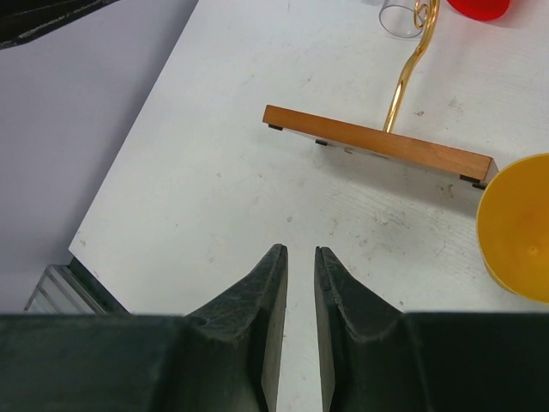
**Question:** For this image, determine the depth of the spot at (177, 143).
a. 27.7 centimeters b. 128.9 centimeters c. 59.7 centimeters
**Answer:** c. 59.7 centimeters

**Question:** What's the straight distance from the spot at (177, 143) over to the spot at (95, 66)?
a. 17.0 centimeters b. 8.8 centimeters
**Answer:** a. 17.0 centimeters

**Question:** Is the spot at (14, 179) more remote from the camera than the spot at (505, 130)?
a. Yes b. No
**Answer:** a. Yes

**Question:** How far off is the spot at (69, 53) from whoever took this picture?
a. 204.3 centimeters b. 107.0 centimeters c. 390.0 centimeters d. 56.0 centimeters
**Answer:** d. 56.0 centimeters

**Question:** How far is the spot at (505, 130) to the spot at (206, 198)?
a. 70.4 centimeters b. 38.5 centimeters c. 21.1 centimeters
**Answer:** b. 38.5 centimeters

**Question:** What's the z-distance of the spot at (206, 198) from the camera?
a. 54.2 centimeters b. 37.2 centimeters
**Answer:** a. 54.2 centimeters

